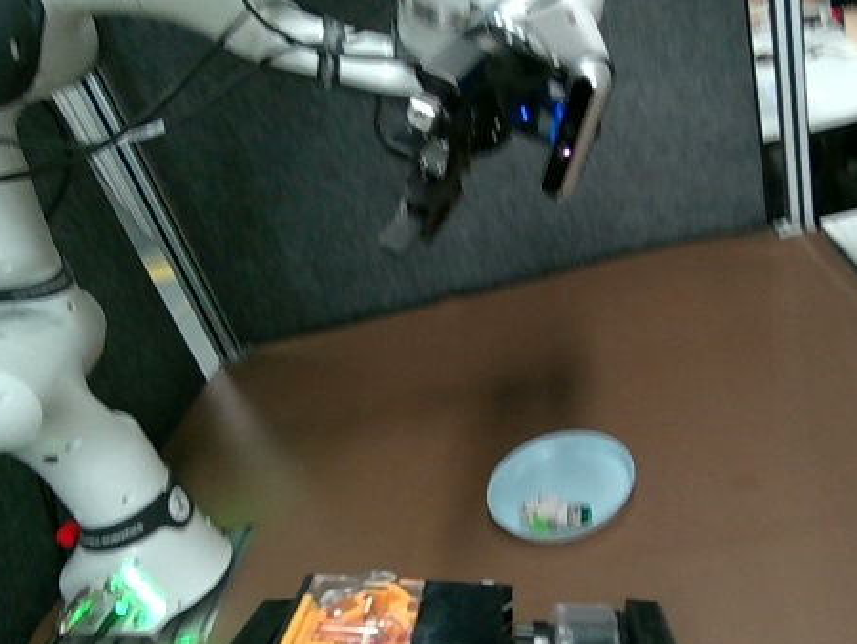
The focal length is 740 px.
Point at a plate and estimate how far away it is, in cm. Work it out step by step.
Pixel: (562, 486)
Endpoints: (487, 487), (632, 487)
Span in pixels = 632 - 487 = 145 px
Actual span ≈ 18.1 cm
Depth = focal length × actual span / span in pixels = 740 × 18.1 / 145 = 92.4 cm
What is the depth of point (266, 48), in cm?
60.1
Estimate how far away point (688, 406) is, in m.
1.00
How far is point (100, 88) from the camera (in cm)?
130.3
